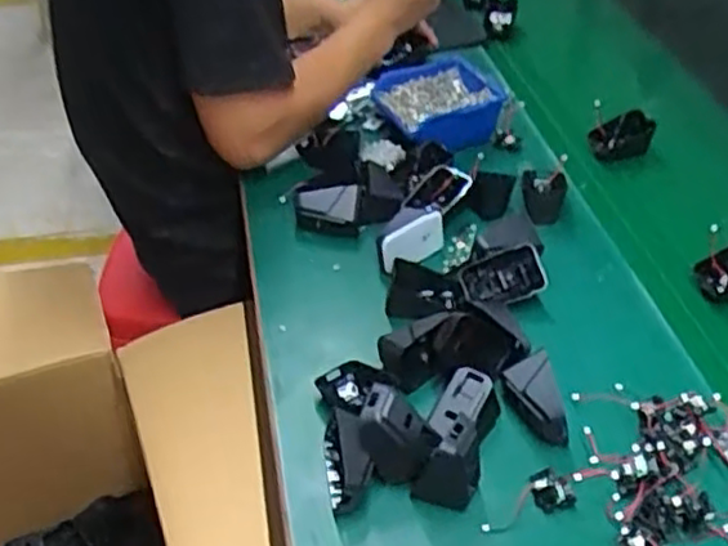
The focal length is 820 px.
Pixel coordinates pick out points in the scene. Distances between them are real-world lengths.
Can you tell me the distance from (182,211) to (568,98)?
113.5cm

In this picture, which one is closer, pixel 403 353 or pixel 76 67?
pixel 403 353

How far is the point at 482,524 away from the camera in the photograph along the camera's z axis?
1.860 ft

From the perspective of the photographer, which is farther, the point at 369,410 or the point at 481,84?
the point at 481,84

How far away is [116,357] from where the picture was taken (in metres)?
0.83

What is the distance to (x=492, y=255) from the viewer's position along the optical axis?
0.73m

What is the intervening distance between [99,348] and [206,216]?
6.82 inches

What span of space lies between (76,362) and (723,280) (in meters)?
0.62

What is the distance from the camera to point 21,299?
87.2 cm

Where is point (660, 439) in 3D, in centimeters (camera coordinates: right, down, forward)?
(21.5, 12.1, 59.5)

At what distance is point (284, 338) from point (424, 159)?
10.20 inches

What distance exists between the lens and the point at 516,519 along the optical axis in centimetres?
56.7

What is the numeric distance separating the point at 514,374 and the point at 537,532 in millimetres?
120

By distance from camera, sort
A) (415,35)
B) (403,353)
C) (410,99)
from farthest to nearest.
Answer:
(415,35)
(410,99)
(403,353)

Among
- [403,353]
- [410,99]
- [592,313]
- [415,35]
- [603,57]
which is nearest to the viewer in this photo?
[403,353]

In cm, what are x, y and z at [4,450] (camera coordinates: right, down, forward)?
(-37.0, 18.3, 84.0)

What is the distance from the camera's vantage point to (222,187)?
828 millimetres

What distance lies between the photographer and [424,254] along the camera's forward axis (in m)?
0.77

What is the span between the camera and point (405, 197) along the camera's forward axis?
79.1 centimetres

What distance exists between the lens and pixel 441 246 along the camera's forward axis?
77.6 cm

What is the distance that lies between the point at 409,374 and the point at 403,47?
52.4 centimetres

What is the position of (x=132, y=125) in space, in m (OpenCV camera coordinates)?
(-0.223, -0.142, 0.789)

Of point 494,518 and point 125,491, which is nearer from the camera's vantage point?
point 494,518
